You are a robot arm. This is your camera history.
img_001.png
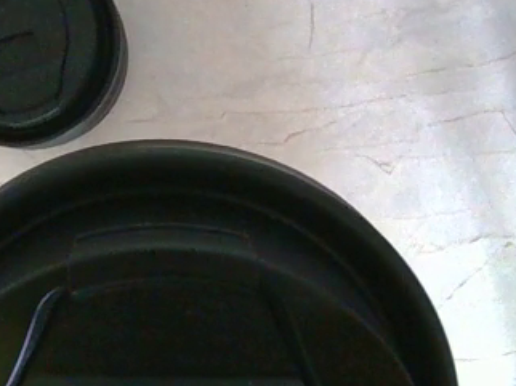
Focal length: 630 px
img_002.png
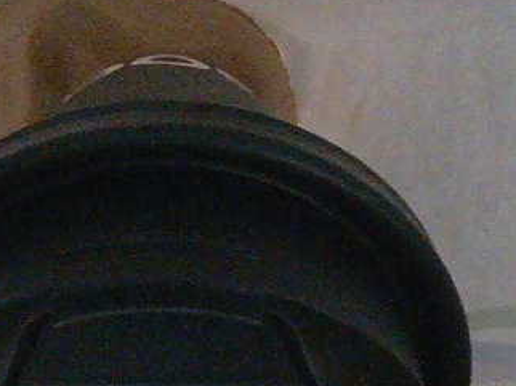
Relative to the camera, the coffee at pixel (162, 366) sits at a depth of 69 mm.
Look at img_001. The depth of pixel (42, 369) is 72 mm.
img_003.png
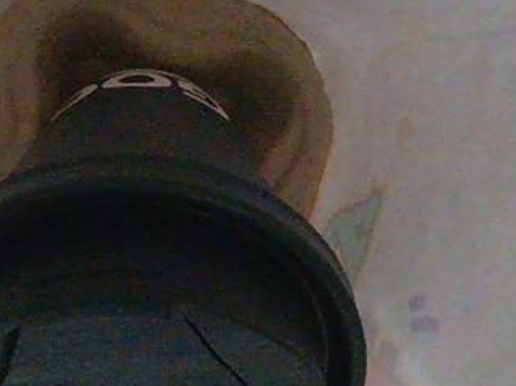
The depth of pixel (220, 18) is 191 mm.
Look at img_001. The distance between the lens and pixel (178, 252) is 72 mm.
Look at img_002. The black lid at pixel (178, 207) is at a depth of 80 mm.
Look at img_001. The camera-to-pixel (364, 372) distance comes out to 78 mm.
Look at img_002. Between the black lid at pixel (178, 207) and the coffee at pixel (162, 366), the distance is 21 mm.
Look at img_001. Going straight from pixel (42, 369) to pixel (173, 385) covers 16 mm.
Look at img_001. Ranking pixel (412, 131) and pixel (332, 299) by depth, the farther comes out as pixel (412, 131).
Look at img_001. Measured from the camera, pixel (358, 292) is 88 mm away.
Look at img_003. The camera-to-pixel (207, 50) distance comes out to 193 mm.
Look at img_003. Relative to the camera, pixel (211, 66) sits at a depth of 195 mm.
